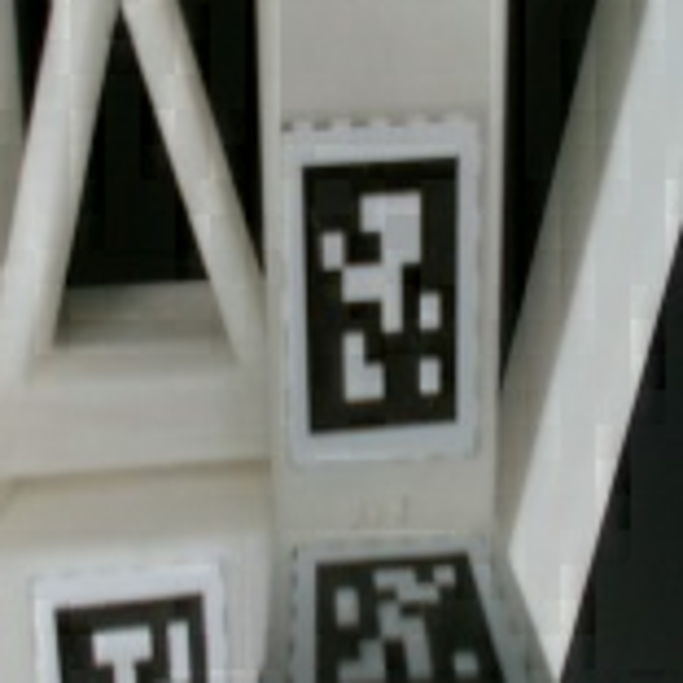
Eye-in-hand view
> How much farther off is the spot at pixel column 663, row 308 than the long tagged block at column 387, row 295, in centimeters?
8.3 cm
